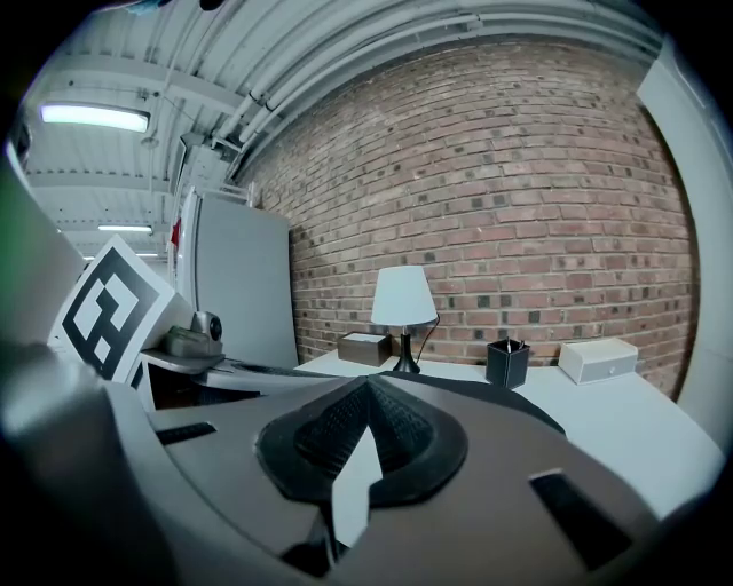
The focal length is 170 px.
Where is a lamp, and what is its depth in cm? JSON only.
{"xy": [403, 300], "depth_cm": 49.4}
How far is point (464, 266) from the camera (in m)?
0.577
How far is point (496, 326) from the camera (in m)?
0.526
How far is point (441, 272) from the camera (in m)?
0.621
